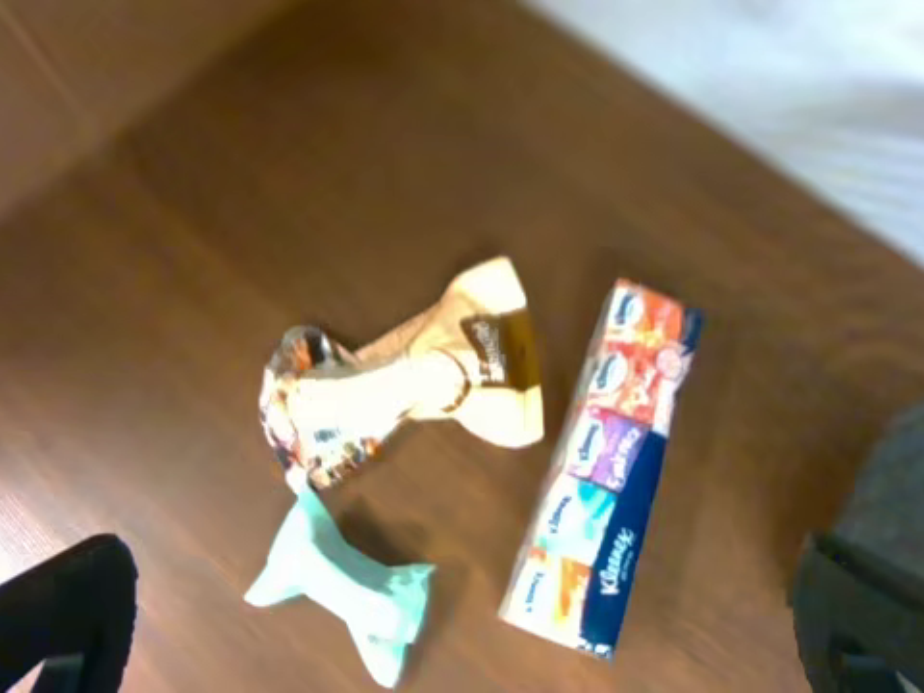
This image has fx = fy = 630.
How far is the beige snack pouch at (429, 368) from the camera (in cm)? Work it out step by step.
Real span ≈ 21.5 cm
Edges: (260, 405), (533, 347)
Span in the image = √((533 − 260)² + (405 − 347)²) = 279 px
Distance from the camera = focal length × real span ÷ span in the image = 630 × 21.5 ÷ 279 = 48.5 cm
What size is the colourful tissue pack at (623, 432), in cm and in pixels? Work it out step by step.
Real span ≈ 26.1 cm
Edges: (554, 640), (668, 298)
Span in the image = √((668 − 554)² + (640 − 298)²) = 360 px
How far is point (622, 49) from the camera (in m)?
0.633
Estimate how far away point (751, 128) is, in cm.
59.9
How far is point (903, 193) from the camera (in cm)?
54.4
